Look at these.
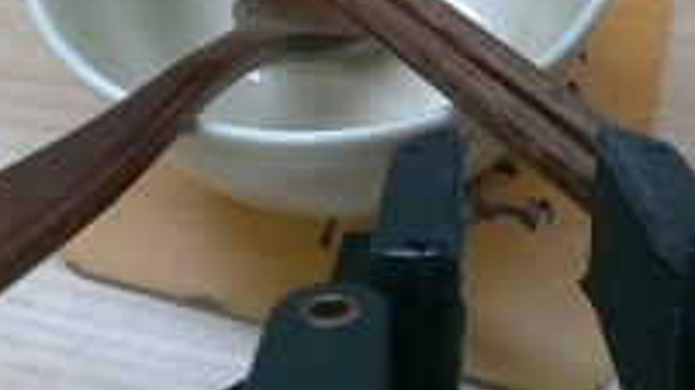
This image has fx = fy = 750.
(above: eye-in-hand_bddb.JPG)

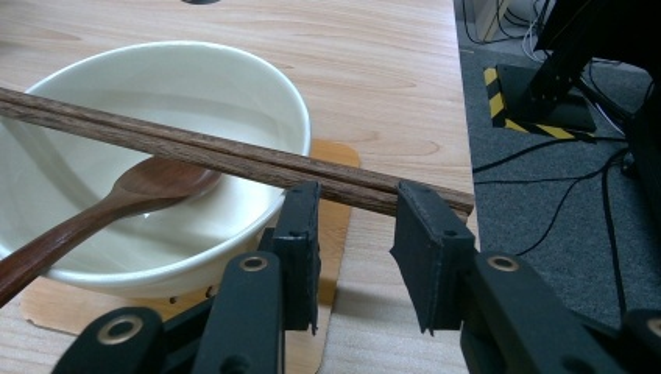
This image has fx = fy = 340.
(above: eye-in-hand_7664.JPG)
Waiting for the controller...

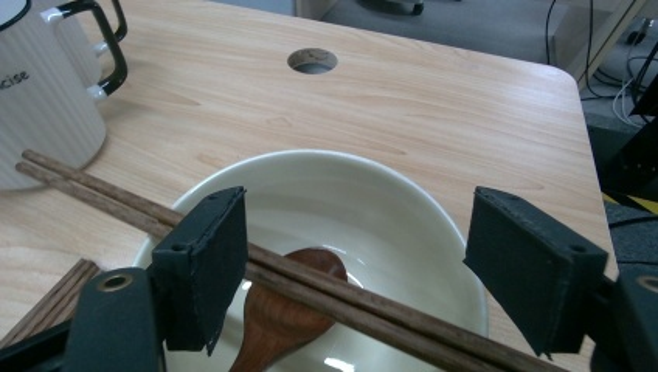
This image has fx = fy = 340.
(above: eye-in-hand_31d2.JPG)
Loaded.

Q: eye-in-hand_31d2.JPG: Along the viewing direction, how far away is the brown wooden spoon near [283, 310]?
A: 13.1 centimeters.
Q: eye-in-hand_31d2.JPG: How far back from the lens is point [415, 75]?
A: Point [415, 75] sits about 32.3 centimeters away.
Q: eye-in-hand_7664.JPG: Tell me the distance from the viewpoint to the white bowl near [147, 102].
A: Approximately 17.3 centimeters.
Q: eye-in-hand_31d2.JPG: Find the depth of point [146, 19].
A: 38.7 centimeters, roughly.
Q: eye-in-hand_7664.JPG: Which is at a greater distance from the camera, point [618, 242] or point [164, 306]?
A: Point [618, 242], I'd say.
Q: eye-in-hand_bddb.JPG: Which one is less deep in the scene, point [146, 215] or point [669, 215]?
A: The closer one is point [669, 215].
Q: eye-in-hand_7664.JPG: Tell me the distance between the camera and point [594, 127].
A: 113.9 centimeters.
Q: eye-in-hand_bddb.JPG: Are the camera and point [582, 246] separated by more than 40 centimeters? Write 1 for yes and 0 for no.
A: 0
